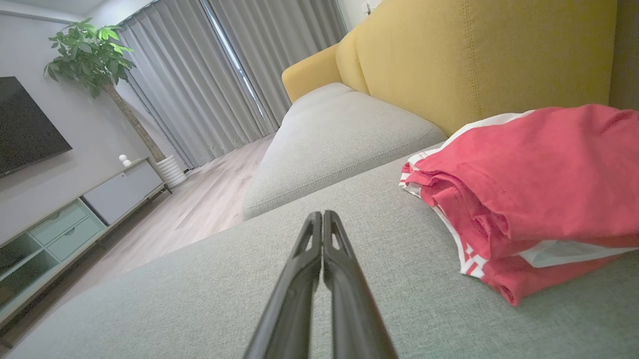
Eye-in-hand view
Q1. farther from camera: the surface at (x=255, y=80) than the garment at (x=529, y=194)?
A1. Yep.

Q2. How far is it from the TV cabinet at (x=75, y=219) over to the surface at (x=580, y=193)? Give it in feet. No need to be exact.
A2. 9ft.

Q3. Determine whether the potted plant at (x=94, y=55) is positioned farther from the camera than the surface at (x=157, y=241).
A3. Yep.

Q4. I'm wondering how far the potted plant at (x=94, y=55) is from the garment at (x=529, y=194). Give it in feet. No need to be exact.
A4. 12ft.

